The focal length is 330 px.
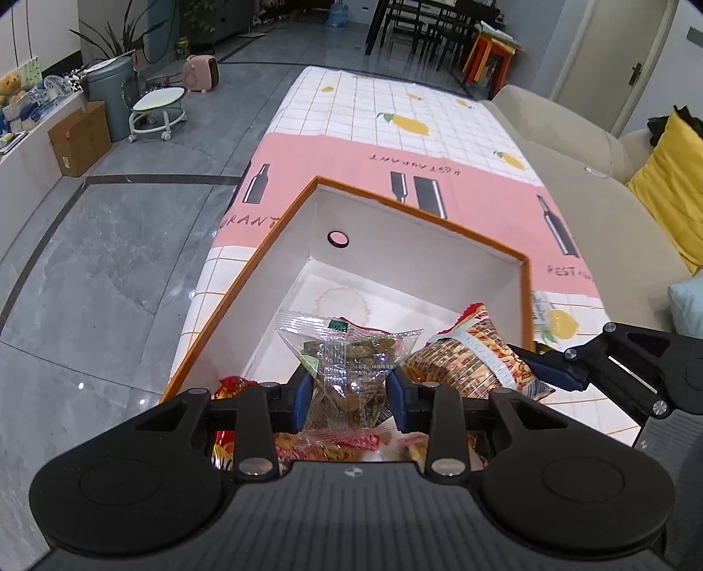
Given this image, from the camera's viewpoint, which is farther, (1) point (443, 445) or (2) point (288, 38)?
(2) point (288, 38)

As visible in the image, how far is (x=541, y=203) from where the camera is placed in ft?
1.800

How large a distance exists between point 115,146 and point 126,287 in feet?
2.908

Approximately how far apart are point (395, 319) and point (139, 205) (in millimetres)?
1009

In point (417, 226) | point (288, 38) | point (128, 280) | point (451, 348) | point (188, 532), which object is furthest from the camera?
point (288, 38)

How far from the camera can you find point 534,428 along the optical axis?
0.076 meters

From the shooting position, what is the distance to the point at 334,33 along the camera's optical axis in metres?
2.965

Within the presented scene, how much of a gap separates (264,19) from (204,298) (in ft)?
15.153

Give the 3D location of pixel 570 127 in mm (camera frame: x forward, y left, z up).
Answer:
(825, -739, 566)

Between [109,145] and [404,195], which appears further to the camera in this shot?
[109,145]

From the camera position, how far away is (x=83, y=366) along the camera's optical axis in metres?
0.585

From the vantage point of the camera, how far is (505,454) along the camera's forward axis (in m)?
0.060

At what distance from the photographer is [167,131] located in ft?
3.689

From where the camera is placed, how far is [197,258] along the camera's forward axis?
0.828 meters

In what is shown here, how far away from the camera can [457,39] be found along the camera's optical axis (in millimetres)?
2317

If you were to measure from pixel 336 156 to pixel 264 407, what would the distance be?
0.495 metres

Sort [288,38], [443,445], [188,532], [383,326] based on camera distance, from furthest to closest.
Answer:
1. [288,38]
2. [383,326]
3. [443,445]
4. [188,532]

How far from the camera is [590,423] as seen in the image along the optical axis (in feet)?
0.980

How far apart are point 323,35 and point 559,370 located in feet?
13.192

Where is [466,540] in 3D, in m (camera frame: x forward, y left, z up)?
(0.041, -0.019, -0.041)

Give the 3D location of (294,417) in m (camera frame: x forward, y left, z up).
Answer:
(0.096, 0.018, -0.038)

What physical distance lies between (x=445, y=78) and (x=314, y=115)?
2570 mm

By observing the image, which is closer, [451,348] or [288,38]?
[451,348]
